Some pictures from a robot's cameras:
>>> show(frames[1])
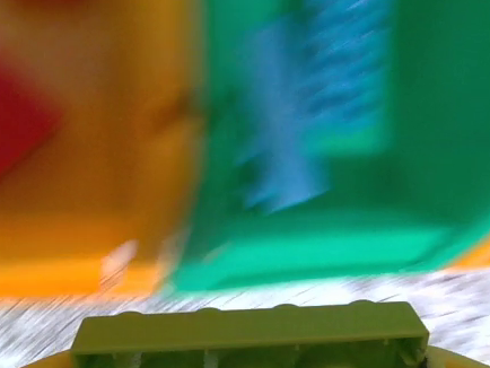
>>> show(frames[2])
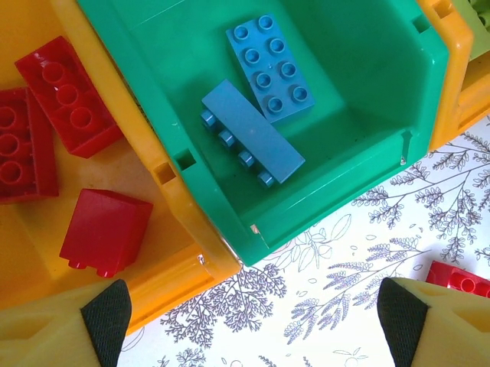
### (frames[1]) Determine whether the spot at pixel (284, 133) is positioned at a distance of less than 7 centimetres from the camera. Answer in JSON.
{"estimate": false}

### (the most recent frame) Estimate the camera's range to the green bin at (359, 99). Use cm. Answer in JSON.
{"estimate_cm": 17.6}

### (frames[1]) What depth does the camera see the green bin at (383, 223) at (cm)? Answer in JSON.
{"estimate_cm": 16.9}

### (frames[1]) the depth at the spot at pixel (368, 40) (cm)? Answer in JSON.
{"estimate_cm": 18.1}

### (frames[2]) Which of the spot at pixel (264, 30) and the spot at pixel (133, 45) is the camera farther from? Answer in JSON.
{"estimate": "spot at pixel (264, 30)"}

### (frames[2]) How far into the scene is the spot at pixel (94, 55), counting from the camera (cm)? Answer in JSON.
{"estimate_cm": 12.1}

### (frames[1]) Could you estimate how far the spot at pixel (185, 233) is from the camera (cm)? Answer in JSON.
{"estimate_cm": 13.5}

